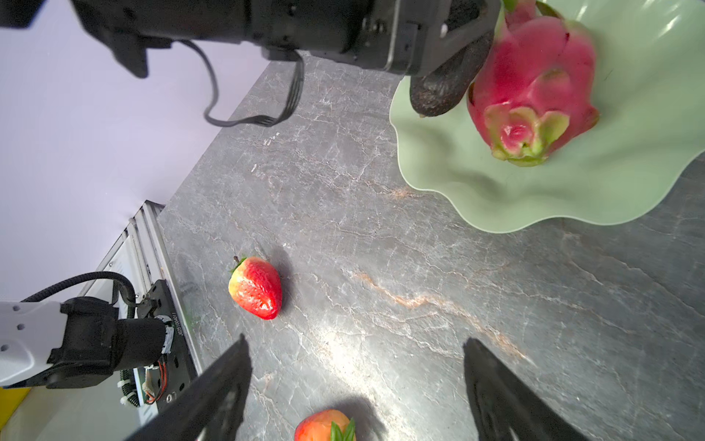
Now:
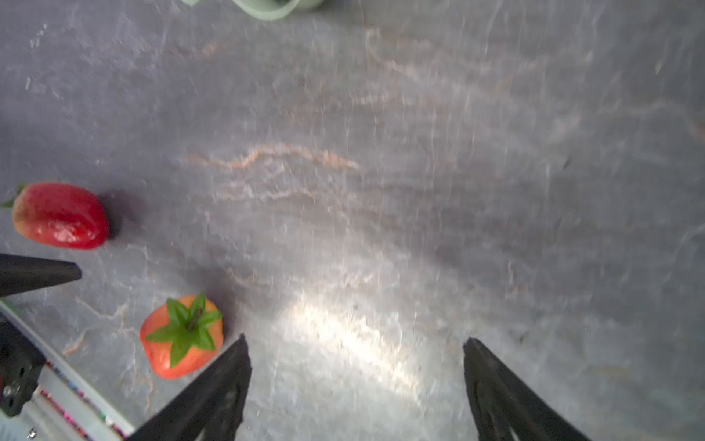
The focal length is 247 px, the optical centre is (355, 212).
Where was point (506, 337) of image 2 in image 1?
out of view
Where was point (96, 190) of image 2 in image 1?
[276, 266]
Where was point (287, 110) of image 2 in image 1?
[462, 273]
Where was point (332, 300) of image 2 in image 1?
out of view
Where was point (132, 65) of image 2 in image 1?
[331, 183]
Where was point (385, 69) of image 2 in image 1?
[582, 276]
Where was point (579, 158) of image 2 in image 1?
out of view
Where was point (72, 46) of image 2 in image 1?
[291, 154]
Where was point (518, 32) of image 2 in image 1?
out of view
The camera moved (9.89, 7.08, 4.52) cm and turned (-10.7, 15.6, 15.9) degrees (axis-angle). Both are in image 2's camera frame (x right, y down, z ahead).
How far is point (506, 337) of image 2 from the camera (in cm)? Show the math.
In image 1: out of view, so can't triangulate
Depth by eye ≈ 16.8 cm
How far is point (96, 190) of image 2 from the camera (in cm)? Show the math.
In image 1: (276, 266)
Lens distortion: small
With the camera's turn undone = (276, 266) rotated by (10.7, -15.6, -15.9) degrees = (212, 254)
Shift in x = 212 - 96 = 116 px
Pixels from centre = 212 - 355 = -143 px
Depth = (focal length × move right - pixels from centre × move ahead) / shift = (247 × 9.89 - (-143) × 4.52) / 116 = (2442.83 - (-646.36)) / 116 = 3089.19 / 116 = 26.6 cm
